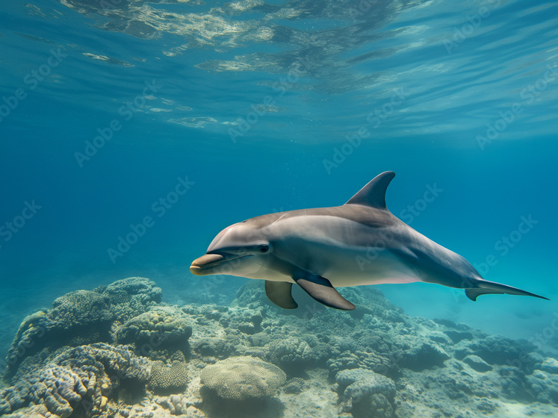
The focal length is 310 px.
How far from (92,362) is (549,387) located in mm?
11336

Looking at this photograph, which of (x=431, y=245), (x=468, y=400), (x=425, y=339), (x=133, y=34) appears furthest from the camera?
(x=133, y=34)

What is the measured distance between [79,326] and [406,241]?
7760 millimetres

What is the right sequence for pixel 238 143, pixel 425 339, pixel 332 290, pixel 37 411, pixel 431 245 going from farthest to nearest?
1. pixel 238 143
2. pixel 425 339
3. pixel 37 411
4. pixel 431 245
5. pixel 332 290

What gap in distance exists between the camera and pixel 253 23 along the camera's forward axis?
12.8 meters

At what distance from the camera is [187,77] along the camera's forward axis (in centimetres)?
1833

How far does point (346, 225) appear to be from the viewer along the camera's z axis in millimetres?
2394

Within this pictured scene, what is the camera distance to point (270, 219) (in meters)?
2.40

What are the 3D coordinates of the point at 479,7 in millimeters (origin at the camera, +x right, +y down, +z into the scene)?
(7472, -7467, 10552)

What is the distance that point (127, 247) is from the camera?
39058 mm

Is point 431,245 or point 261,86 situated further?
point 261,86

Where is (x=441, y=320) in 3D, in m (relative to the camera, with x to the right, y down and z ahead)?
(8.79, 6.01, 15.53)

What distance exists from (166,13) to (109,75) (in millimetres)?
8082

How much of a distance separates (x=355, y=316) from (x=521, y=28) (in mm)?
13390

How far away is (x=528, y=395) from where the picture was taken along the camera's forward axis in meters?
7.81

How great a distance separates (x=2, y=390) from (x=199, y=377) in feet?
9.59

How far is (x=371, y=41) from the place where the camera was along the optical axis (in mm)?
13221

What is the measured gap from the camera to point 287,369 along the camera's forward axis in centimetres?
698

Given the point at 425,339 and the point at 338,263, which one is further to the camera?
the point at 425,339

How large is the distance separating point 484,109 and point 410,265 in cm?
2498

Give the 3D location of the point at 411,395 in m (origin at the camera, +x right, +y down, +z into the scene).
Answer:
(3.10, 4.32, 6.77)

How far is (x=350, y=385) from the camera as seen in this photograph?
19.7ft

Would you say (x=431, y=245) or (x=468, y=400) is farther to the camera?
(x=468, y=400)
